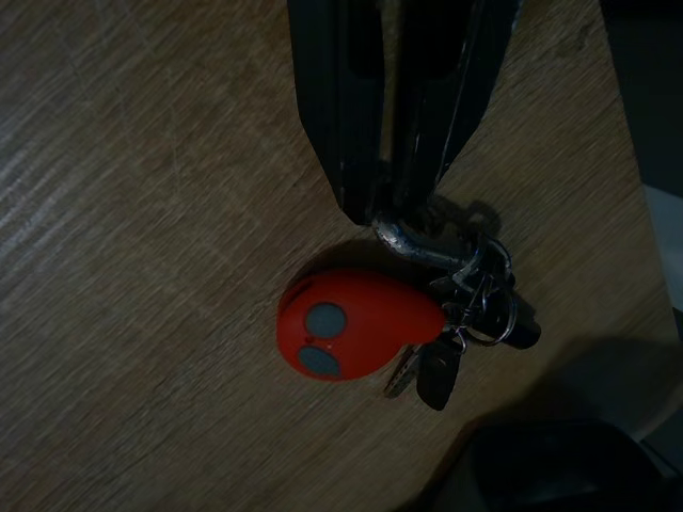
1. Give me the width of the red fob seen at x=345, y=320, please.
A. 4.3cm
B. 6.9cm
A
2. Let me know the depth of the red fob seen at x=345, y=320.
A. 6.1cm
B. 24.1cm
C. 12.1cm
C
